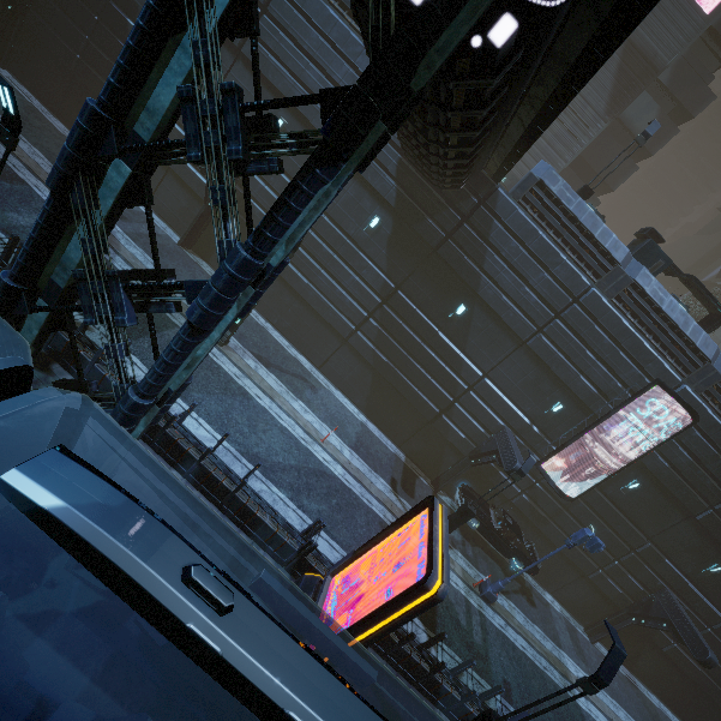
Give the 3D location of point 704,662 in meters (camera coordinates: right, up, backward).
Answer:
(14.88, -13.07, -16.25)

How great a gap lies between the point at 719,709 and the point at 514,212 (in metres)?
29.6

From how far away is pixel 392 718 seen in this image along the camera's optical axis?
9422 millimetres

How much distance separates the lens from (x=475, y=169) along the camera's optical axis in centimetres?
1465

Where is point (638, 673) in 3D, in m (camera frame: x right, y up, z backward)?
(15.88, -17.86, -21.47)

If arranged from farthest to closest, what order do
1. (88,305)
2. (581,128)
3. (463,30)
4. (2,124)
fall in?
(581,128)
(2,124)
(88,305)
(463,30)

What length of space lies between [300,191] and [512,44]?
381 centimetres

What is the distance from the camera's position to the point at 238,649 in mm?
3064

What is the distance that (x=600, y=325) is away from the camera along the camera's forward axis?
16933mm

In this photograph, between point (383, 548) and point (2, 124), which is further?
point (383, 548)

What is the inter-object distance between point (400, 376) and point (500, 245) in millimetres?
7555

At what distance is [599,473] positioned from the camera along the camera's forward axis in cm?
1883

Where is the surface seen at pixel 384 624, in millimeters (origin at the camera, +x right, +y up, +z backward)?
(423, -4601, -6612)

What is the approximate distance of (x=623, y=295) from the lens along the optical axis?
16773 mm

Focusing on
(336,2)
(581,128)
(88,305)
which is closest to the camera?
(88,305)

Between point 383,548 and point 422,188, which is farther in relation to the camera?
point 422,188

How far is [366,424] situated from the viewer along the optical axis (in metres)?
19.8

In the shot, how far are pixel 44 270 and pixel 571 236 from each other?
18.0 m

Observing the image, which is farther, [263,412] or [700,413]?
[700,413]

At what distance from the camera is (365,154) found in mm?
5273

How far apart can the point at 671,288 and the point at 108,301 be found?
5665 centimetres

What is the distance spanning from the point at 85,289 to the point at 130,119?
2.47 meters

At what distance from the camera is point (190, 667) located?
173 inches
